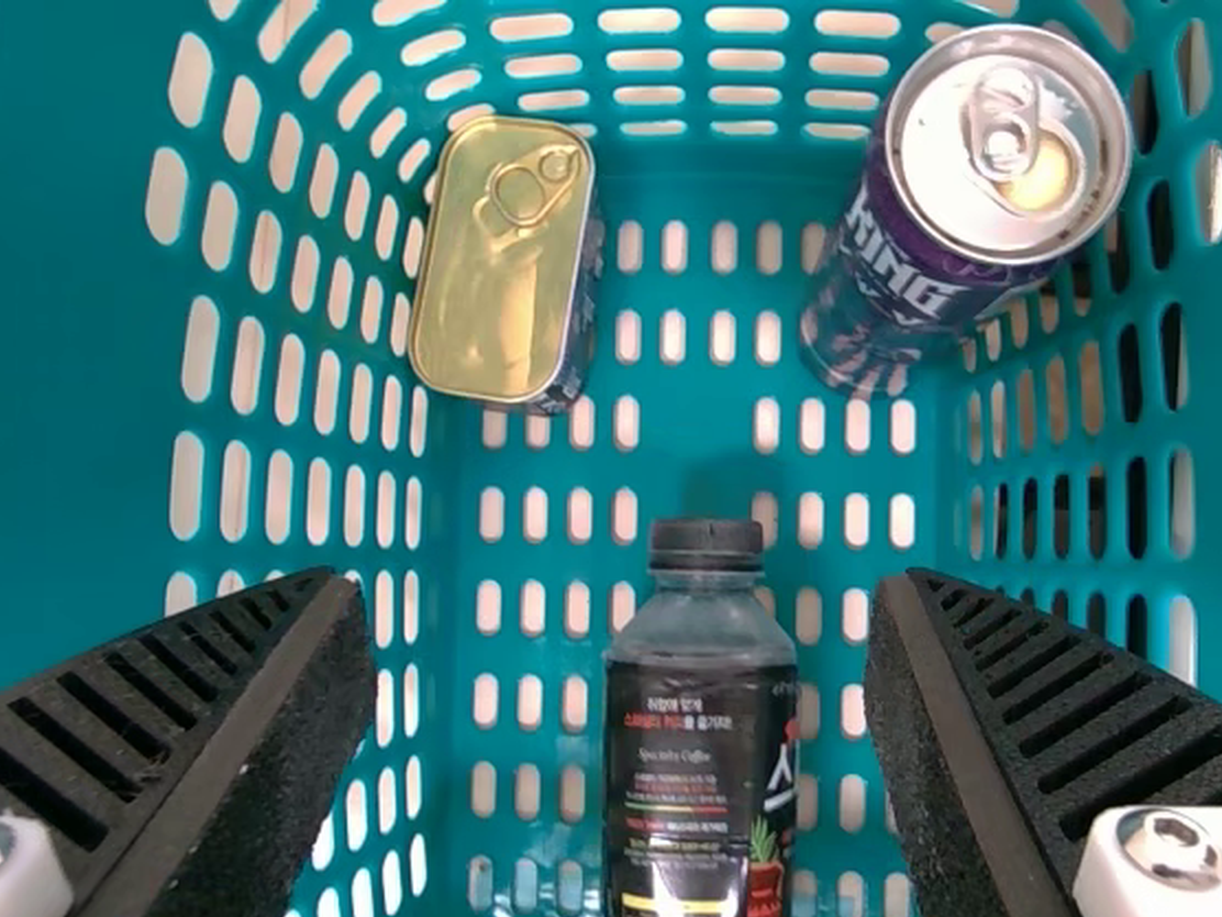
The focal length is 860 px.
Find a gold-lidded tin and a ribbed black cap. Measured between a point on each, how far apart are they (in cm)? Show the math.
Gold-lidded tin: pixel (513, 251), depth: about 29.9 cm
Ribbed black cap: pixel (689, 544), depth: about 28.5 cm
Offset across the image: about 11.9 cm
Depth offset = 29.9 - 28.5 = 1.4 cm
Total distance = sqrt(offset across the image^2 + depth offset^2) = sqrt(11.9^2 + 1.4^2) = 12.0 cm
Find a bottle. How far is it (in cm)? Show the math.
Location: (700, 671)
Opposite edges: (605, 776), (796, 776)
Span in the image = 796 - 605 = 191 px
True span: about 6.1 cm
Depth = focal length * true span / span in the image = 860 * 6.1 / 191 = 27.5 cm
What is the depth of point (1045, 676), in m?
0.09
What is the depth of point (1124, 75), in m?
0.21
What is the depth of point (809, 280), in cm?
31.0
